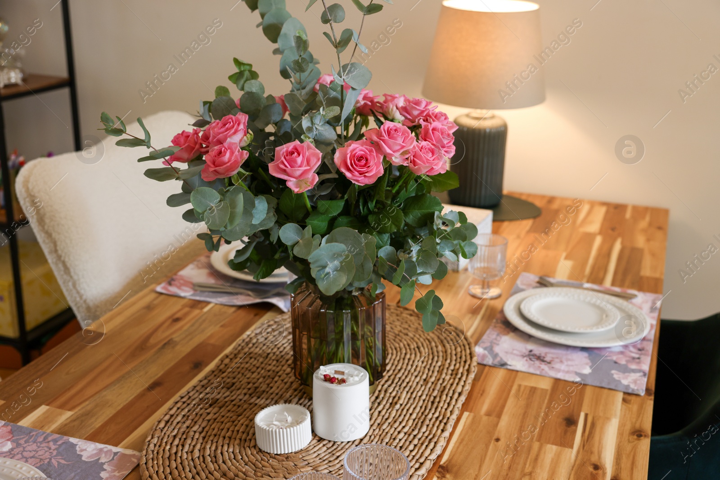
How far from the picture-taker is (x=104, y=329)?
1179 mm

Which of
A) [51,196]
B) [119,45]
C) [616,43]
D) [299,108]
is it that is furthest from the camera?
[119,45]

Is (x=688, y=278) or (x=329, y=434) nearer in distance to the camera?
(x=329, y=434)

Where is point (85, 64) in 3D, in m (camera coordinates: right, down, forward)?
(-1.04, -0.67, 2.43)

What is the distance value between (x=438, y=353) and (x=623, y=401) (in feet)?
0.97

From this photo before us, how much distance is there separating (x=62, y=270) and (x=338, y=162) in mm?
1072

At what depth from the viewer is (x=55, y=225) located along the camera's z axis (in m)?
1.52

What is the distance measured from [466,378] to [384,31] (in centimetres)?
135

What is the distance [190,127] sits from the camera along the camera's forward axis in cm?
205

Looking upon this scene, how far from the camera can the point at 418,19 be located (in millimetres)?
2002

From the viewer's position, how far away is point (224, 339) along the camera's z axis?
1.15m

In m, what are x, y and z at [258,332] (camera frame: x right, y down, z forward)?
(-0.18, 0.17, 1.16)

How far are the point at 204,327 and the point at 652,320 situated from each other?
83cm

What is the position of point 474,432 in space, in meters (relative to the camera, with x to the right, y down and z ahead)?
(0.16, 0.27, 0.90)

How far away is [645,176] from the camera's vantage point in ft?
6.28

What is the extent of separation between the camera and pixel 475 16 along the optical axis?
165cm

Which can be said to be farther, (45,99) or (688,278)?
(45,99)

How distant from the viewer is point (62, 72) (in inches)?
96.8

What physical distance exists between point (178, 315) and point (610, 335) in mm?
796

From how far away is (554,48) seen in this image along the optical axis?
189 centimetres

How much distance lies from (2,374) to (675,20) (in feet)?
8.10

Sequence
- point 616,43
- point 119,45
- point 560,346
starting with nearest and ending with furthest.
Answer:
point 560,346 → point 616,43 → point 119,45

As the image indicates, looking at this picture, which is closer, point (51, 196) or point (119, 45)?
point (51, 196)
